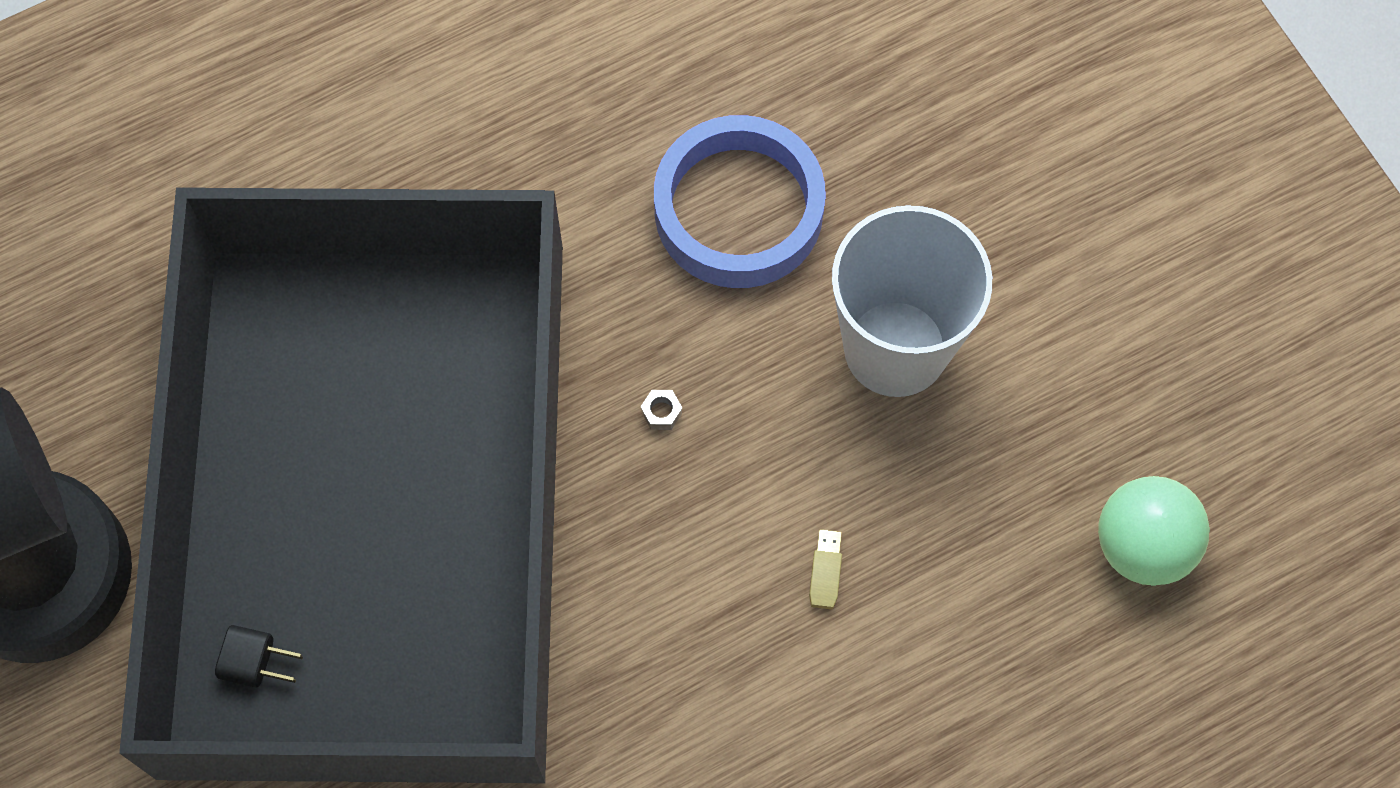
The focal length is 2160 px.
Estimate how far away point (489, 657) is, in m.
1.13
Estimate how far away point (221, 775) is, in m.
1.09
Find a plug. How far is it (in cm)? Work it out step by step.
Location: (826, 570)
Edge pixels: (822, 607), (830, 531)
Span in pixels = sqrt((830 - 822)^2 + (607 - 531)^2) = 76 px
True span: about 4.1 cm
Distance = focal length * true span / span in pixels = 2160 * 4.1 / 76 = 116.5 cm
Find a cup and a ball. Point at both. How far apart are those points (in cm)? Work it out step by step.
Cup: at (908, 296), depth: about 118.6 cm
Ball: at (1153, 530), depth: about 109.6 cm
Difference across the image: about 16.9 cm
Depth difference = 118.6 - 109.6 = 9.0 cm
Distance = sqrt(difference across the image^2 + depth difference^2) = sqrt(16.9^2 + 9.0^2) = 19.1 cm
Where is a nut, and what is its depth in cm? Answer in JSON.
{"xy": [661, 398], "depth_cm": 117.2}
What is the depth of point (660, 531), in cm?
115.3
